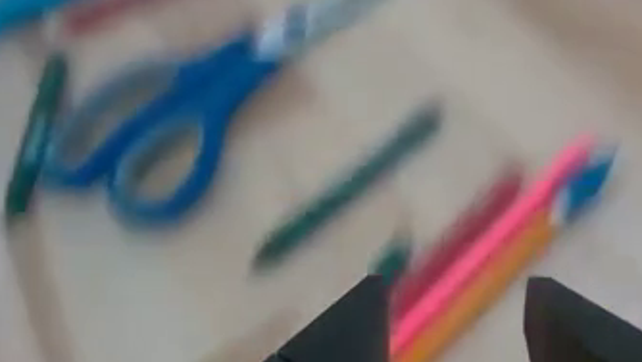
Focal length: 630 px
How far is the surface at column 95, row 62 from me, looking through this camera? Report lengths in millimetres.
298 millimetres

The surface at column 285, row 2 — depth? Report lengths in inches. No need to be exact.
12 inches

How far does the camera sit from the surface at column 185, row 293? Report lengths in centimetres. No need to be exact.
22 centimetres

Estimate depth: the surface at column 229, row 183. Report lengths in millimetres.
243 millimetres

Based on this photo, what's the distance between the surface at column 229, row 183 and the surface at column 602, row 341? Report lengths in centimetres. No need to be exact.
18 centimetres

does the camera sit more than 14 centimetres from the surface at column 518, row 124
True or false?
true

